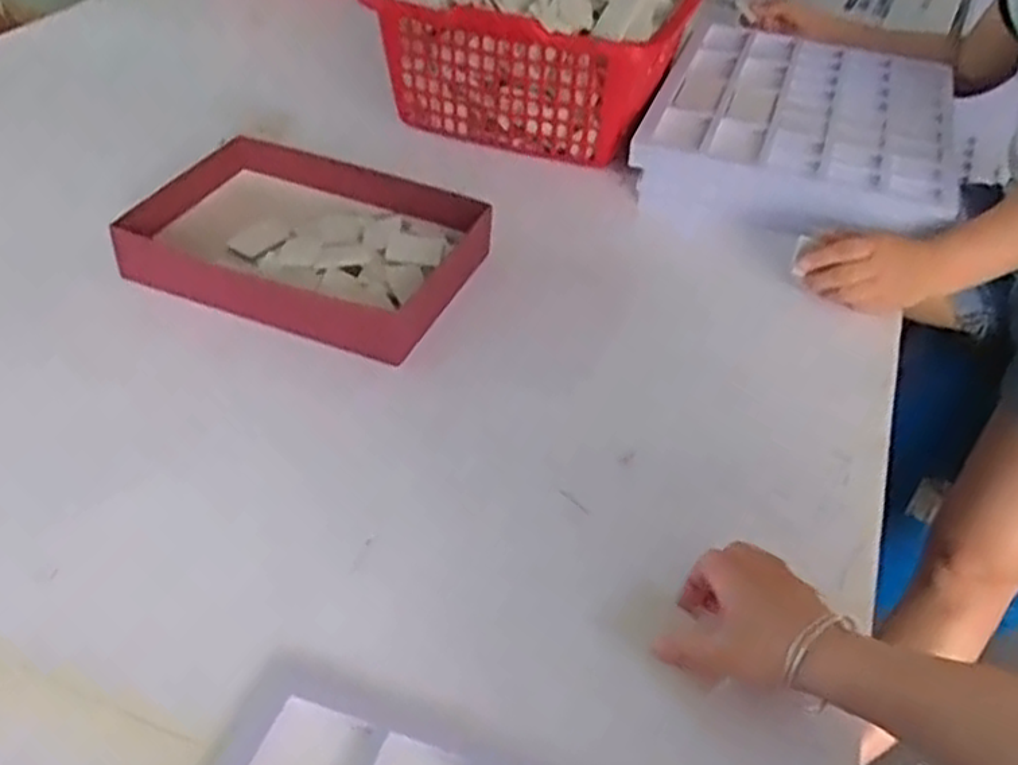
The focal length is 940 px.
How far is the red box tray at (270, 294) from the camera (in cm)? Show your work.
Edges: (150, 194), (457, 292)
True span ≈ 31.3 cm
Span in the image = √((457 − 150)² + (292 − 194)²) = 322 px
Depth = focal length × true span ÷ span in the image = 940 × 31.3 ÷ 322 = 91.4 cm
